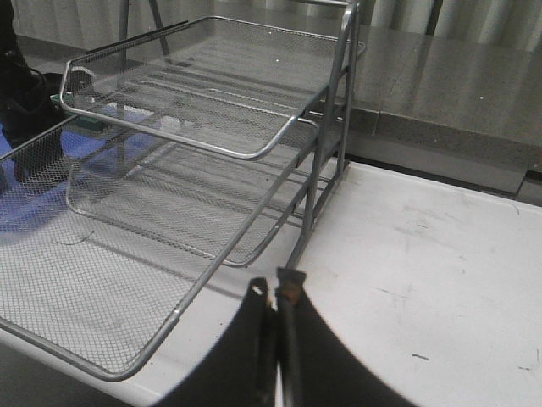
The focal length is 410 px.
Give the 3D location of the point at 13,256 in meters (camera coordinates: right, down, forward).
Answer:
(-0.276, 0.065, 0.443)

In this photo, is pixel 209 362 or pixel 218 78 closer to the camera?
pixel 209 362

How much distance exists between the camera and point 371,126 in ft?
2.02

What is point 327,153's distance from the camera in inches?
20.70

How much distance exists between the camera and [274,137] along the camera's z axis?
0.36 meters

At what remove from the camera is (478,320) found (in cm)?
41.8

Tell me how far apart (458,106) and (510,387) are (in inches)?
16.28

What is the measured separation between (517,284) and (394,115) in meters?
0.27

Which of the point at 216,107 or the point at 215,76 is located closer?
the point at 216,107

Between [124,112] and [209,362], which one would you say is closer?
[209,362]

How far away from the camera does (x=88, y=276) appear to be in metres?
0.43

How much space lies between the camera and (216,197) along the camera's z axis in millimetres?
544

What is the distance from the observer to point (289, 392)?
0.07 m

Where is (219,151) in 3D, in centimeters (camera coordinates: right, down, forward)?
(-4.7, -3.7, 35.7)

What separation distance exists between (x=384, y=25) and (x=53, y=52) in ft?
2.46

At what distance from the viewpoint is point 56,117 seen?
52.2cm

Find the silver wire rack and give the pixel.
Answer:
(177, 136)

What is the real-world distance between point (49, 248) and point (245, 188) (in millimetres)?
244
